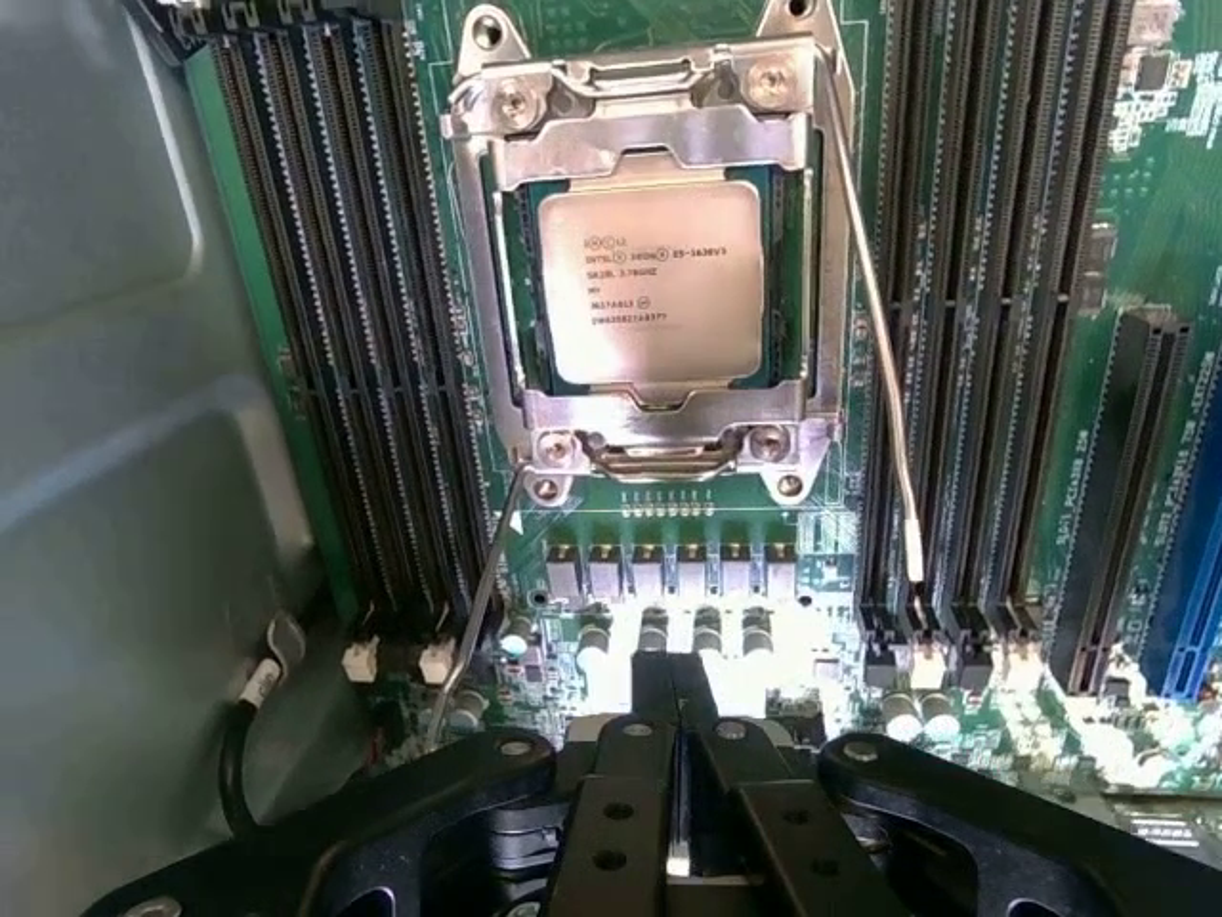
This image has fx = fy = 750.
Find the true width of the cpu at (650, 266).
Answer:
Edge to edge, the cpu at (650, 266) spans 4.3 centimeters.
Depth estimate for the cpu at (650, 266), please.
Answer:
Seen from the camera, the cpu at (650, 266) lies at a depth of 14.6 centimeters.
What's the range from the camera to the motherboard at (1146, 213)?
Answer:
Relative to the camera, the motherboard at (1146, 213) sits at a depth of 13.8 centimeters.
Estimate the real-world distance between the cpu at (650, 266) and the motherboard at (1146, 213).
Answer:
Measured point to point, the cpu at (650, 266) and the motherboard at (1146, 213) are 9.3 centimeters apart.
